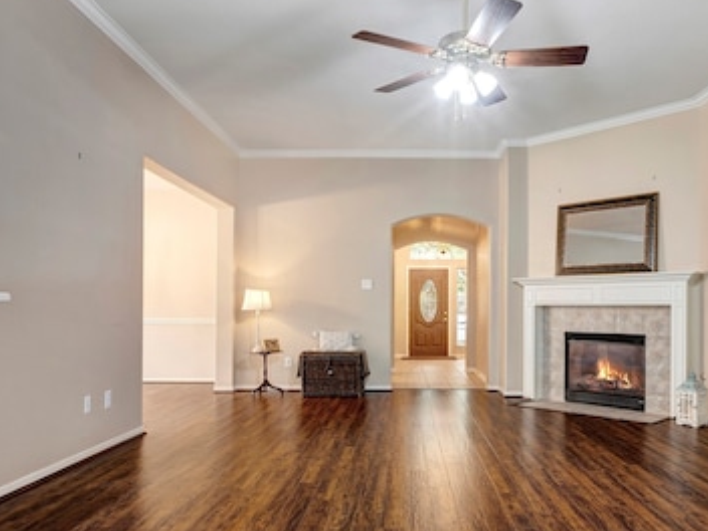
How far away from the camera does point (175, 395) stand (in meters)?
6.02

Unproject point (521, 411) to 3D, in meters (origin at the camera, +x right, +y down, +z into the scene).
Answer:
(1.75, 1.51, 4.88)

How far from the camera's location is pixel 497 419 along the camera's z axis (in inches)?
178

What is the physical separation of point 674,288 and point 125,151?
5003 millimetres

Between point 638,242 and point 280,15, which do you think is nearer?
point 280,15

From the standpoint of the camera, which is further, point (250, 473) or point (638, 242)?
point (638, 242)

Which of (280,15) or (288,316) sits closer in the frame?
(280,15)

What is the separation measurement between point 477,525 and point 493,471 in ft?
2.76

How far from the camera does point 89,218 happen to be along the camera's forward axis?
3.62m

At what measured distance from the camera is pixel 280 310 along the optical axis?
6455 millimetres

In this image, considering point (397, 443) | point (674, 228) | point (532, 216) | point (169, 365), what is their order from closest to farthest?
point (397, 443)
point (674, 228)
point (532, 216)
point (169, 365)

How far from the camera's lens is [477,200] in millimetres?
6381

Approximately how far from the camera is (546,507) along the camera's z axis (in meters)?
2.43

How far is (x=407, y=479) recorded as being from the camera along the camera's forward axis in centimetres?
291

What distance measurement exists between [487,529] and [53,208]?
3.10 metres

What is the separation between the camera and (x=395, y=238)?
25.6 feet

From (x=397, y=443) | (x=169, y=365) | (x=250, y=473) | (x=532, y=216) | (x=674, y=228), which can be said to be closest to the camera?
(x=250, y=473)

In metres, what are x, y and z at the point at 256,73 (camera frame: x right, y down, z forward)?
(-0.80, -1.61, 4.47)

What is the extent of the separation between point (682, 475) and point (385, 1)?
3.57 meters

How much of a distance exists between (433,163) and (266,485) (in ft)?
15.5

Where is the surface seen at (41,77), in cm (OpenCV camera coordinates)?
(-181, -108, 321)

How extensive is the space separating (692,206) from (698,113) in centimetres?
90

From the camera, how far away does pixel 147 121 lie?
174 inches
